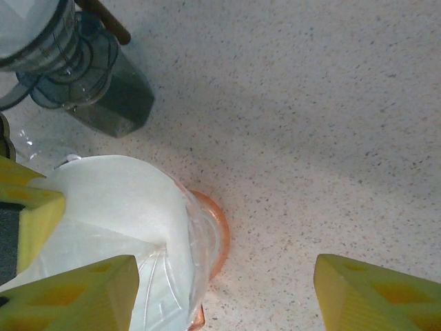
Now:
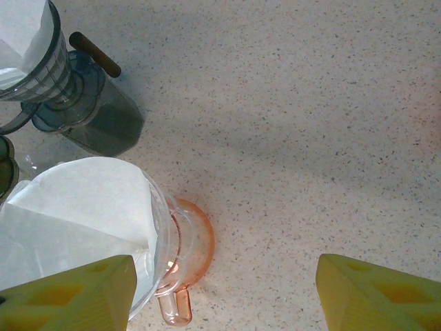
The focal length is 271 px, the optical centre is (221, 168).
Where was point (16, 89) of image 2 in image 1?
[16, 60]
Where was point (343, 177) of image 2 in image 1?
[371, 180]
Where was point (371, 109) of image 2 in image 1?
[408, 108]
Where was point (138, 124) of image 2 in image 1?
[149, 102]
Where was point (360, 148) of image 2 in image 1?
[393, 150]
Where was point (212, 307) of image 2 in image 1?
[222, 307]
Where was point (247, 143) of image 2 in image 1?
[269, 133]
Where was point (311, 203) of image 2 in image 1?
[334, 205]
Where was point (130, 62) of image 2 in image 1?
[141, 28]
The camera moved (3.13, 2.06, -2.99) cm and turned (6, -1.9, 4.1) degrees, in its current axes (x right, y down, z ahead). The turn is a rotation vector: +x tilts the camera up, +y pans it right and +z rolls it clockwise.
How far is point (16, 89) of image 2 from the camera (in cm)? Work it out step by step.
Match in image 1: (16, 60)
Lens distortion: small
Without the rotation = (16, 60) rotated by (-6, 1.9, -4.1) degrees = (30, 107)
Parallax in y = 107 - 89 = 18 px
Pixels from centre = 107 - 168 = -61 px
Depth = (focal length × move down - pixels from centre × move ahead) / parallax = (271 × 2.06 - (-61) × (-2.99)) / 18 = (558.26 - 182.39) / 18 = 375.87 / 18 = 20.9 cm
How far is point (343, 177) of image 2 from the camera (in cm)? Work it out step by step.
Match in image 1: (371, 180)
Lens distortion: small
Without the rotation = (371, 180) rotated by (-6, 1.9, -4.1) degrees = (386, 198)
Parallax in x = 386 - 343 = 43 px
Pixels from centre = 386 - 221 = 165 px
Depth = (focal length × move right - pixels from centre × move ahead) / parallax = (271 × 3.13 - 165 × (-2.99)) / 43 = (848.23 - (-493.35)) / 43 = 1341.58 / 43 = 31.2 cm
